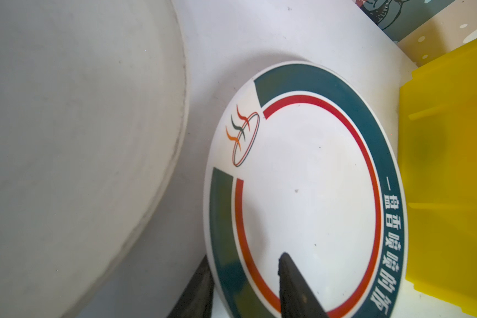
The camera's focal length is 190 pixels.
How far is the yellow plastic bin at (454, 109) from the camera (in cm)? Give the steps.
True span ~ 23.2 cm
Edge pixels: (454, 50), (454, 304)
Span in pixels = 304 - 50 = 254 px
Depth = focal length * true span / span in pixels = 190 * 23.2 / 254 = 17.4 cm
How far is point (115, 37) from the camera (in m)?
0.093
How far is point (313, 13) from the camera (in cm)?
18.1
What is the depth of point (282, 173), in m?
0.122
